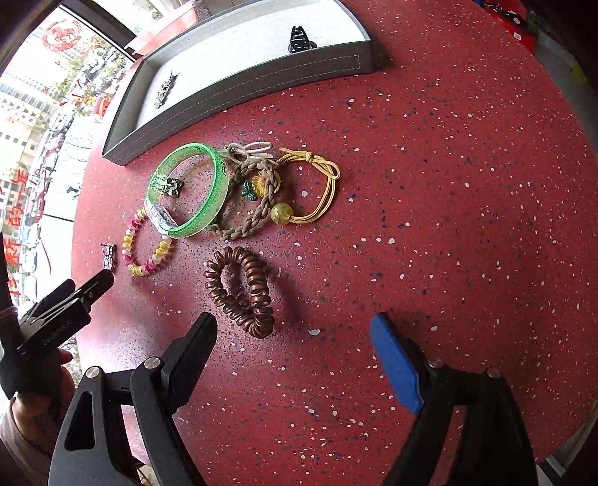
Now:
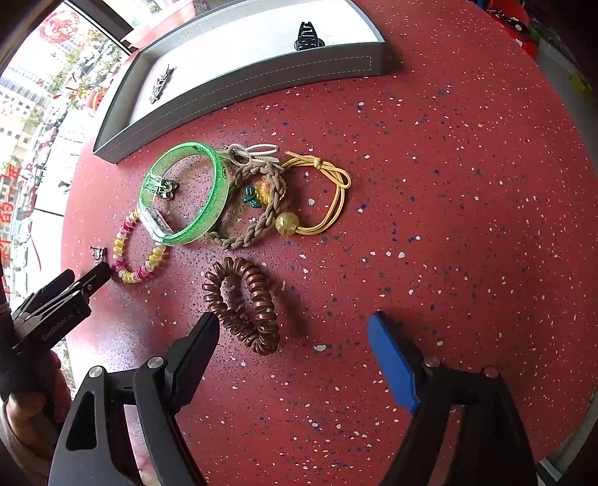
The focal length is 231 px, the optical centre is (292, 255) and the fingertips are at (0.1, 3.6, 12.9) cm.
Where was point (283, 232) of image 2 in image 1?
[278, 222]
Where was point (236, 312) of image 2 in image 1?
[236, 299]
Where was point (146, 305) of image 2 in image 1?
[153, 296]
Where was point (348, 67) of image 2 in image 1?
[338, 66]
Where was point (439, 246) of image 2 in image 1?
[429, 231]
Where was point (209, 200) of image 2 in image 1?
[210, 195]
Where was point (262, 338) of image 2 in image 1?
[258, 321]
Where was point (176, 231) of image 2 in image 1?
[181, 224]
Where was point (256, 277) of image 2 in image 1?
[253, 263]
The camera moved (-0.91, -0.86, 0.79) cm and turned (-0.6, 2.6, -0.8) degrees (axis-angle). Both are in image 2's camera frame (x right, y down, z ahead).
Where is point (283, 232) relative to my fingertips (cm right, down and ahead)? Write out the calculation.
Same point in image 1: (278, 222)
Lens distortion: small
Corrected for the turn = (278, 222) rotated by (0.6, -2.6, 0.8) degrees = (268, 219)
Disparity in x = 268 - 283 = -15 px
Pixels from centre = 268 - 292 = -24 px
Depth = (focal length · move right - pixels from centre · move ahead) / disparity = (231 · (-0.91) - (-24) · 0.79) / (-15) = (-210.21 - (-18.96)) / (-15) = -191.25 / (-15) = 12.8 cm
Right of the camera = (x - centre x) · depth / focal length = (283 - 292) · 12.8 / 231 = -0.5 cm
Down from the camera = (y - centre y) · depth / focal length = (232 - 255) · 12.8 / 231 = -1.3 cm
Offset = (right, down, depth) - fingertips = (-0.5, -1.3, 12.8) - (0.1, 3.6, 12.9) = (-0.6, -4.9, -0.1) cm
Between the fingers? no
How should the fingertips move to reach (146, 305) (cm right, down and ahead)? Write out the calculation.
Same point in image 1: (153, 296)
Lens distortion: too large to triangulate
Depth ≈ 15.4 cm
Right of the camera ≈ -11.7 cm
Down from the camera ≈ 4.0 cm
Offset = (right, down, depth) - fingertips = (-11.7, 4.0, 15.4) - (0.1, 3.6, 12.9) = (-11.8, 0.4, 2.5) cm
Between the fingers? no
